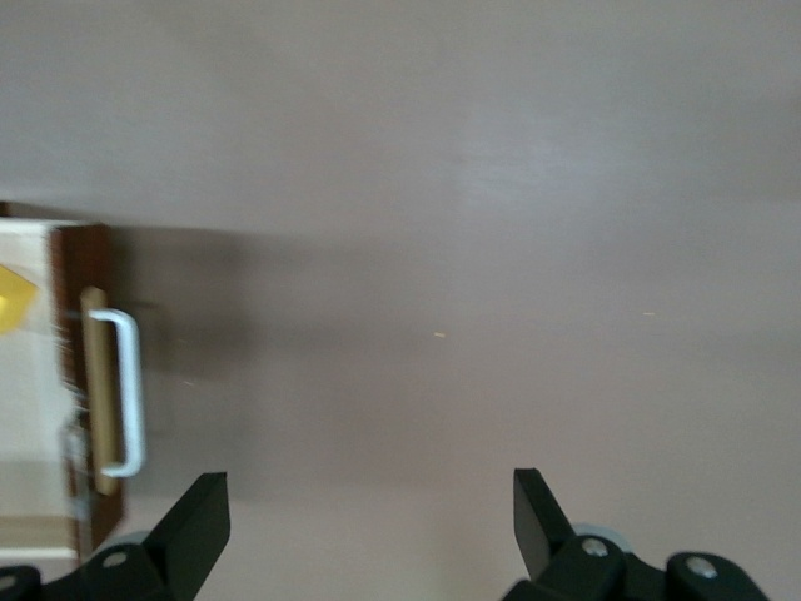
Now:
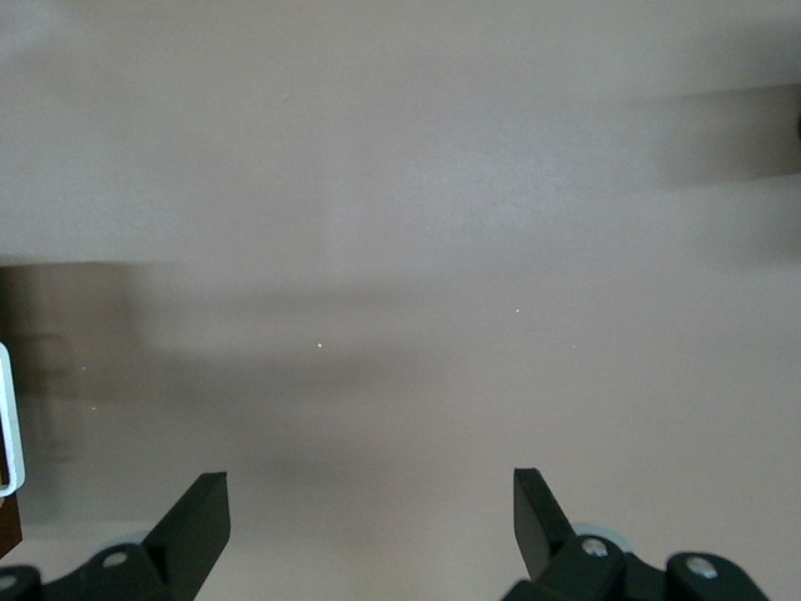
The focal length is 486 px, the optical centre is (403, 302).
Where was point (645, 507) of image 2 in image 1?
[748, 517]
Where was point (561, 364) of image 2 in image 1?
[685, 370]
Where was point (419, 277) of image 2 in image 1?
[552, 271]
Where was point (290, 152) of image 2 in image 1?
[430, 127]
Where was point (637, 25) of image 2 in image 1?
out of view
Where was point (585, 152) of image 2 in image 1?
[742, 153]
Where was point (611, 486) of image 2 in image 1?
[717, 494]
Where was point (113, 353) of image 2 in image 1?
[215, 327]
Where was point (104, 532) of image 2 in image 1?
hidden
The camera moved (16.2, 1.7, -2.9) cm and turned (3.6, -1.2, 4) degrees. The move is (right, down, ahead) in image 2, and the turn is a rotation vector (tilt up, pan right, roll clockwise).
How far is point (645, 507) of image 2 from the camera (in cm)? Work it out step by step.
In image 1: (748, 517)
Lens distortion: small
With the camera's turn undone = (748, 517) rotated by (-3.6, 1.2, -4) degrees = (790, 532)
Parallax in x = 790 - 645 = 145 px
Pixels from centre = 790 - 403 = 387 px
Depth = (focal length * move right - pixels from centre * move ahead) / parallax = (486 * 16.2 - 387 * (-2.9)) / 145 = (7873.2 - (-1122.3)) / 145 = 8995.5 / 145 = 62.0 cm
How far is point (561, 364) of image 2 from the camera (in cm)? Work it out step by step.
In image 1: (685, 370)
Lens distortion: small
With the camera's turn undone = (685, 370) rotated by (-3.6, 1.2, -4) degrees = (707, 382)
Parallax in x = 707 - 561 = 146 px
Pixels from centre = 707 - 403 = 304 px
Depth = (focal length * move right - pixels from centre * move ahead) / parallax = (486 * 16.2 - 304 * (-2.9)) / 146 = (7873.2 - (-881.6)) / 146 = 8754.8 / 146 = 60.0 cm
